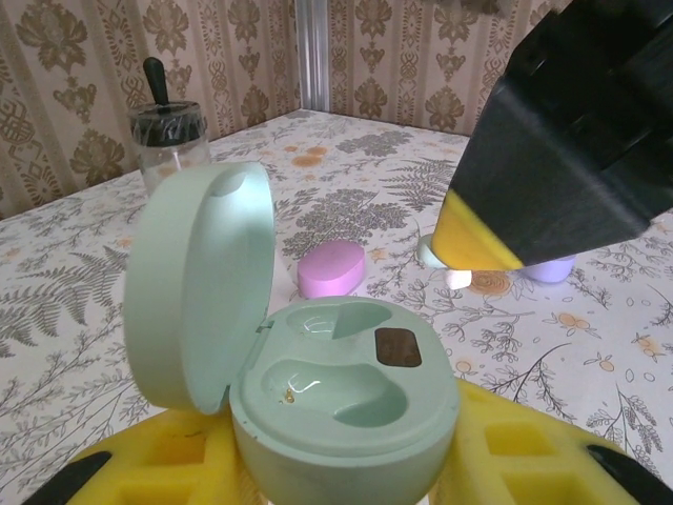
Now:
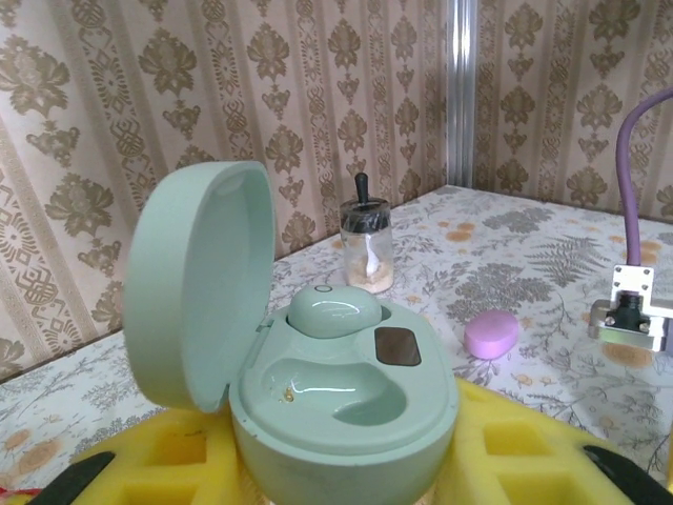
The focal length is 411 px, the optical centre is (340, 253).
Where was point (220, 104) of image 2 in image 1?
out of view
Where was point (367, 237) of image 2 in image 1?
[174, 154]
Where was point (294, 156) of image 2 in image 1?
[74, 47]
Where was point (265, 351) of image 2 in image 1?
on the gripper
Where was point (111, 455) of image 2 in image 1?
on the gripper
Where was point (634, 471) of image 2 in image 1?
on the gripper
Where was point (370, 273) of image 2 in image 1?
hidden
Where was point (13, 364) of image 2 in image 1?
out of view
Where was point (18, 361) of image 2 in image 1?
out of view
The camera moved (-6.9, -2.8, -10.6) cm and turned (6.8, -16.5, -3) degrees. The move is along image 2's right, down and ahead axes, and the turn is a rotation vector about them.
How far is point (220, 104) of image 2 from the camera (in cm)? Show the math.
Same point in image 1: out of view, so can't triangulate
Estimated depth: about 53.8 cm
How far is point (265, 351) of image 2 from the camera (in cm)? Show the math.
Same point in image 1: it moves with the camera, so can't triangulate
Estimated depth: about 7.8 cm
